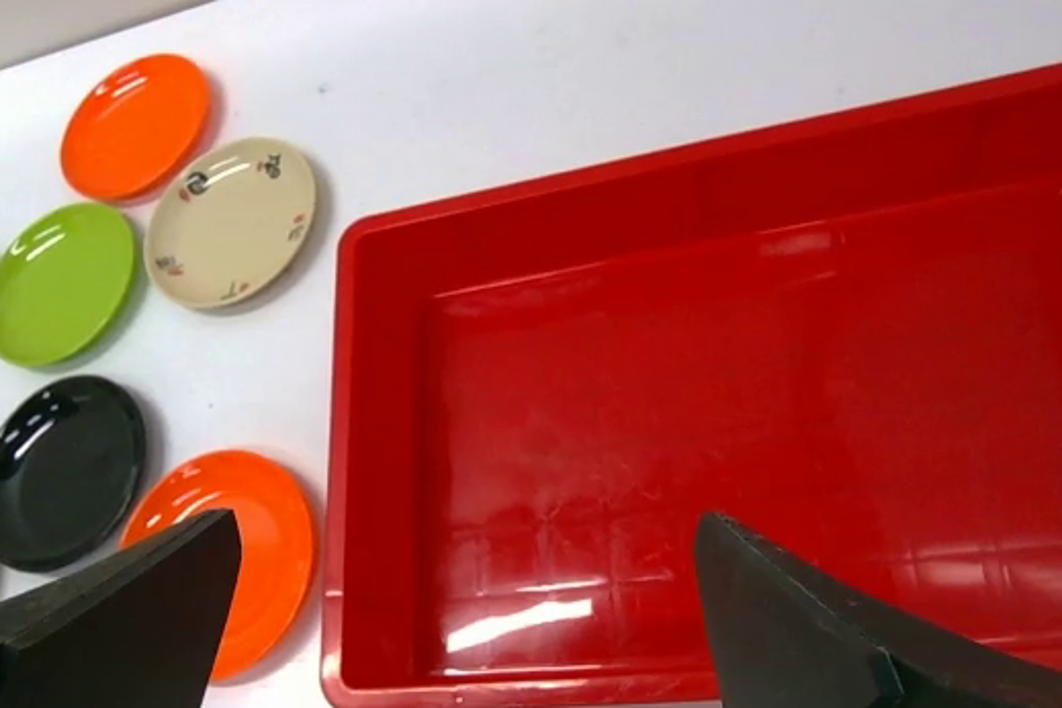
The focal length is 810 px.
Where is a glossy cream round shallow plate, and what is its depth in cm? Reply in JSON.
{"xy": [232, 219], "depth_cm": 63.2}
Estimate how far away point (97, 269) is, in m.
0.656
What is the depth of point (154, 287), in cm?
63.5
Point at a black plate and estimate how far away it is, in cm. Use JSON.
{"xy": [62, 463], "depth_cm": 60.0}
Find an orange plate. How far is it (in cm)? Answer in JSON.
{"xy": [136, 127], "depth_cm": 69.8}
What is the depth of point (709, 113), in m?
0.536
